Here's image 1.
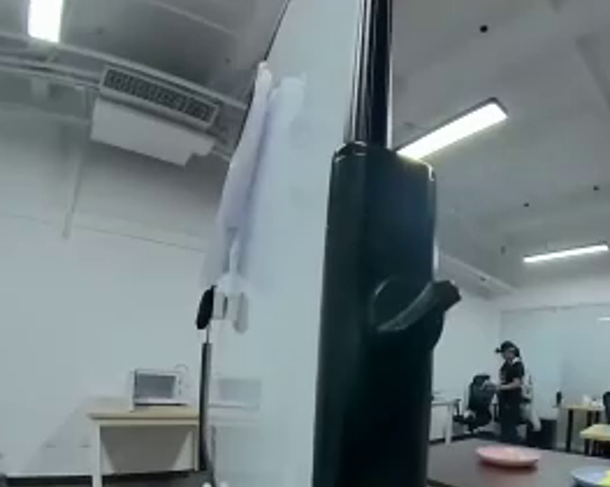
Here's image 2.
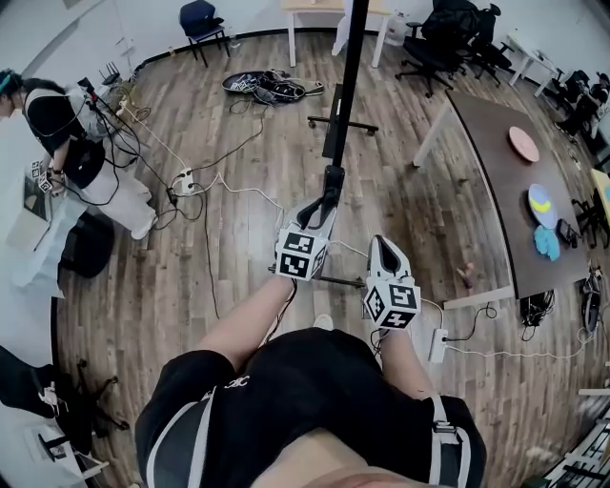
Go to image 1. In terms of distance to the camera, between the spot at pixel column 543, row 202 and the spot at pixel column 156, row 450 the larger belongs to the spot at pixel column 543, row 202.
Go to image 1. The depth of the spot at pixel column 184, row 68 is 3.06 metres.
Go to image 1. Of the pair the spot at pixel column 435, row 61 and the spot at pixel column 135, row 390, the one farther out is the spot at pixel column 435, row 61.
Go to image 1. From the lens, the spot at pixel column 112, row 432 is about 2.46 metres away.
